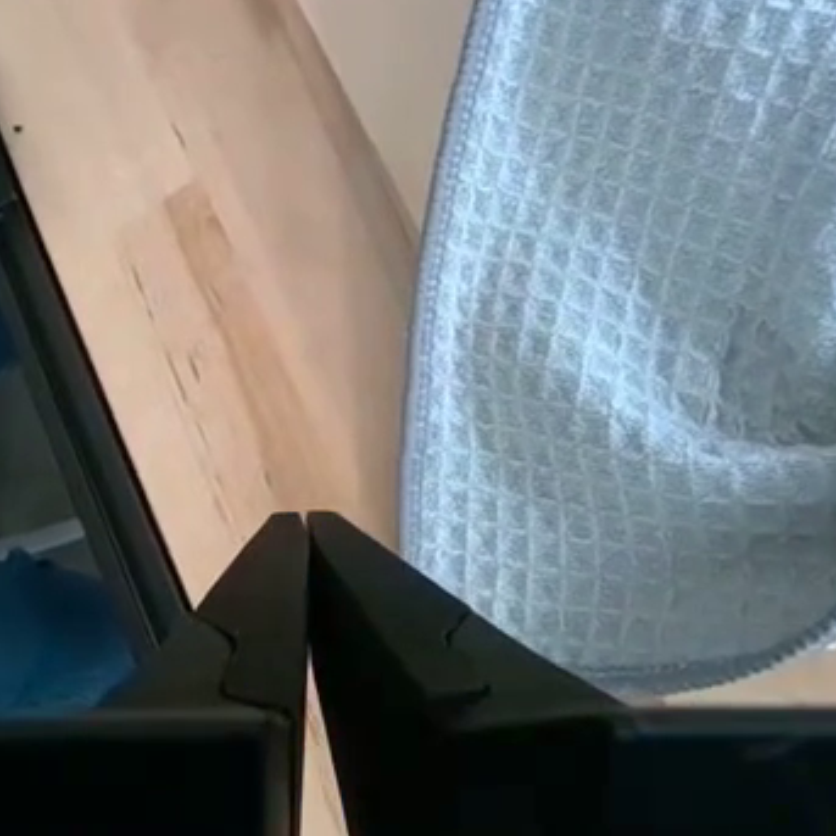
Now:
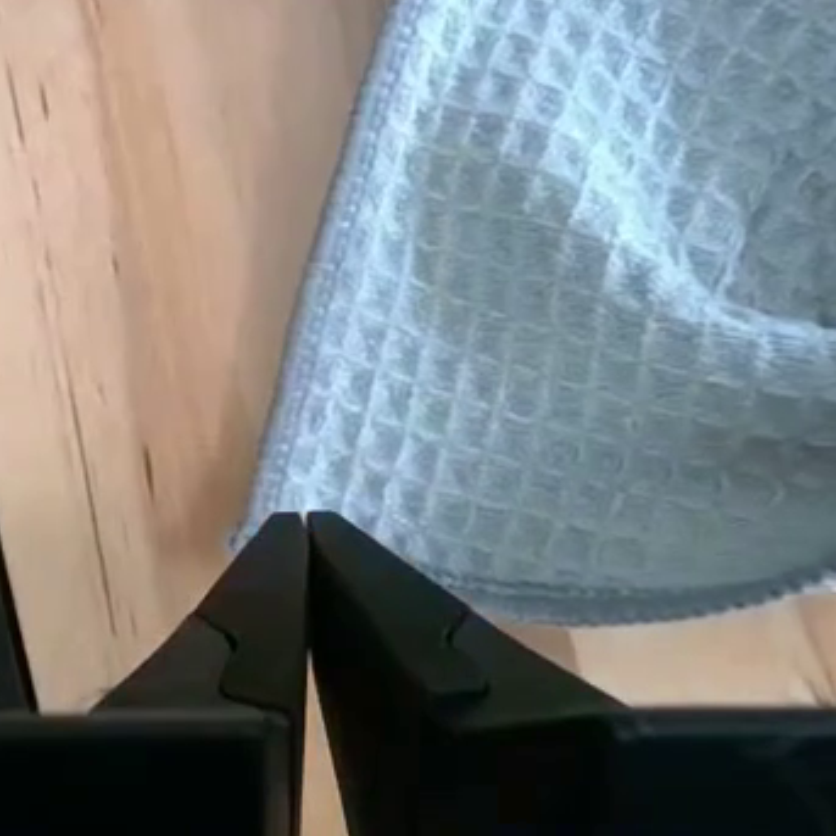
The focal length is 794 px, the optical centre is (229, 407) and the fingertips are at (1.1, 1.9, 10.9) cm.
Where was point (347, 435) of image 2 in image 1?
[456, 572]
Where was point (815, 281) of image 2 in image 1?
[785, 400]
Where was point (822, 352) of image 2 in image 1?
[779, 470]
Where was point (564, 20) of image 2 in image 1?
[547, 245]
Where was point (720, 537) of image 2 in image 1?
[752, 613]
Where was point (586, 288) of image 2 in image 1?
[599, 448]
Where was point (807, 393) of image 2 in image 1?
[781, 500]
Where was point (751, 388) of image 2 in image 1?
[737, 503]
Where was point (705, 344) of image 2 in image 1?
[693, 477]
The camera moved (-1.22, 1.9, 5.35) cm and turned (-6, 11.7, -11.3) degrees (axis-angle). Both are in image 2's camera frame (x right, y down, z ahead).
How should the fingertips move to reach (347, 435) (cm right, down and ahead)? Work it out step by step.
Same point in image 1: (456, 572)
Lens distortion: small
With the camera's turn undone = (456, 572) rotated by (6, -11.7, 11.3) degrees = (260, 507)
Parallax in x = 260 - 347 = -87 px
Pixels from centre = 260 - 229 = 31 px
Depth = (focal length × move right - pixels from centre × move ahead) / parallax = (794 × (-1.22) - 31 × 5.35) / (-87) = (-968.68 - 165.85) / (-87) = -1134.53 / (-87) = 13.0 cm
Right of the camera = (x - centre x) × depth / focal length = (347 - 229) × 13.0 / 794 = 1.9 cm
Down from the camera = (y - centre y) × depth / focal length = (435 - 407) × 13.0 / 794 = 0.5 cm
From the fingertips = (right, down, depth) - fingertips = (1.9, 0.5, 13.0) - (1.1, 1.9, 10.9) = (0.8, -1.4, 2.1) cm
If I closed now, would that point be between the fingertips? no
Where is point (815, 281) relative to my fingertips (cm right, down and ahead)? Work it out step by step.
Same point in image 1: (785, 400)
Lens distortion: small
With the camera's turn undone = (785, 400) rotated by (6, -11.7, 11.3) degrees = (571, 405)
Parallax in x = 571 - 815 = -244 px
Pixels from centre = 571 - 229 = 342 px
Depth = (focal length × move right - pixels from centre × move ahead) / parallax = (794 × (-1.22) - 342 × 5.35) / (-244) = (-968.68 - 1829.7) / (-244) = -2798.38 / (-244) = 11.5 cm
Right of the camera = (x - centre x) × depth / focal length = (815 - 229) × 11.5 / 794 = 8.5 cm
Down from the camera = (y - centre y) × depth / focal length = (281 - 407) × 11.5 / 794 = -1.8 cm
From the fingertips = (right, down, depth) - fingertips = (8.5, -1.8, 11.5) - (1.1, 1.9, 10.9) = (7.4, -3.7, 0.6) cm
If I closed now, would that point be between the fingertips? no
